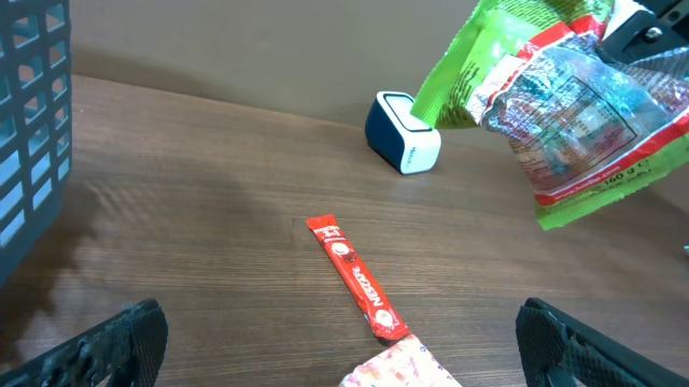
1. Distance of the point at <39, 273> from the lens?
251 millimeters.
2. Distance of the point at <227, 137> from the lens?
485 millimeters.
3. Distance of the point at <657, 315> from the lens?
437 millimeters.
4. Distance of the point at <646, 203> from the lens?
783 millimeters.
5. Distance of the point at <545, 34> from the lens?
184 millimeters.
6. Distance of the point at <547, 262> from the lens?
464 millimeters.
